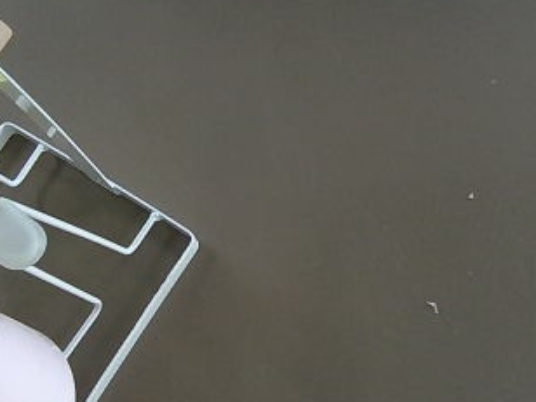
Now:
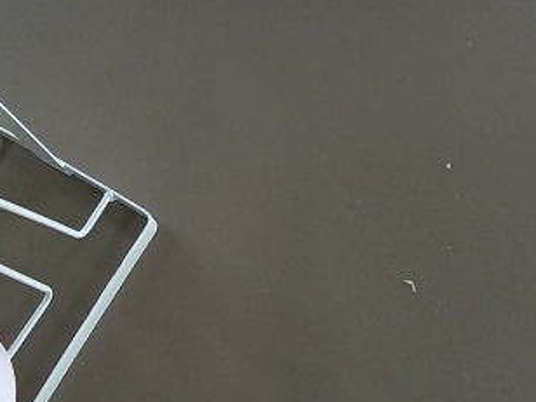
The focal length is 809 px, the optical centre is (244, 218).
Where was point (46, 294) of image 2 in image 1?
[95, 306]
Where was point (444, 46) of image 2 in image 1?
[470, 82]
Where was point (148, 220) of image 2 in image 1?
[191, 239]
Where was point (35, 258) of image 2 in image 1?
[85, 271]
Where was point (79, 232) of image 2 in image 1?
[126, 249]
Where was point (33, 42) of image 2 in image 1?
[86, 69]
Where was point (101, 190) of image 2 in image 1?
[148, 210]
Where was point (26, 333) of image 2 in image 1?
[77, 341]
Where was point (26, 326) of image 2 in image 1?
[77, 334]
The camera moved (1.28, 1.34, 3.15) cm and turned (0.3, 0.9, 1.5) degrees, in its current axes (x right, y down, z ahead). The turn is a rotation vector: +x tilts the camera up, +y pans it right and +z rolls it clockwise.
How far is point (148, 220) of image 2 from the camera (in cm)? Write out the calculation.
Match in image 1: (191, 239)
Lens distortion: small
Without the rotation = (191, 239) rotated by (-0.3, -0.9, -1.5) degrees = (179, 245)
Parallax in x = 179 - 148 = 31 px
Pixels from centre = 179 - 244 = -65 px
Depth = (focal length · move right - pixels from centre · move ahead) / parallax = (809 · 1.28 - (-65) · 3.15) / 31 = (1035.52 - (-204.75)) / 31 = 1240.27 / 31 = 40.0 cm
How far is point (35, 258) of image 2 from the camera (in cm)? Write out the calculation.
Match in image 1: (85, 271)
Lens distortion: small
Without the rotation = (85, 271) rotated by (-0.3, -0.9, -1.5) degrees = (73, 280)
Parallax in x = 73 - 35 = 38 px
Pixels from centre = 73 - 244 = -171 px
Depth = (focal length · move right - pixels from centre · move ahead) / parallax = (809 · 1.28 - (-171) · 3.15) / 38 = (1035.52 - (-538.65)) / 38 = 1574.17 / 38 = 41.4 cm
